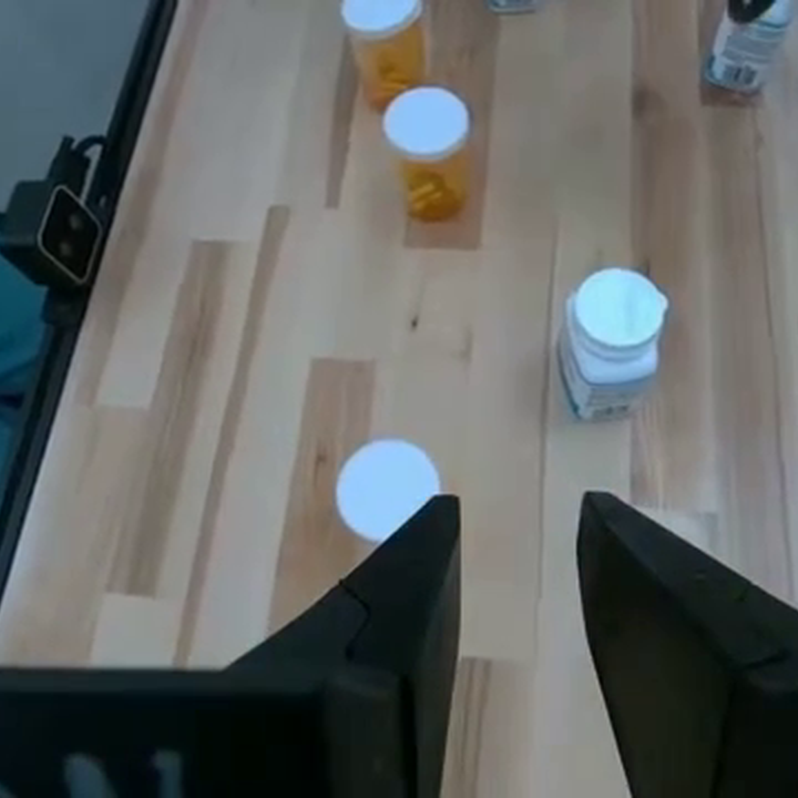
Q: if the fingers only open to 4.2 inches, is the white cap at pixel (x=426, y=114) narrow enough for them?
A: yep
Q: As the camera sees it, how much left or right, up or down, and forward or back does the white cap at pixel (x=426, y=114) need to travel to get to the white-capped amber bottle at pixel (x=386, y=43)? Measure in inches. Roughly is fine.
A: left: 1 inch, up: 2 inches, forward: 1 inch
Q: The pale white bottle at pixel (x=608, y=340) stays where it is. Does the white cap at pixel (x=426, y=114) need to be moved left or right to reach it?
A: right
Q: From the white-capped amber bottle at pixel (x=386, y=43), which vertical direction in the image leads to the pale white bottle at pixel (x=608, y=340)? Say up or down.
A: down
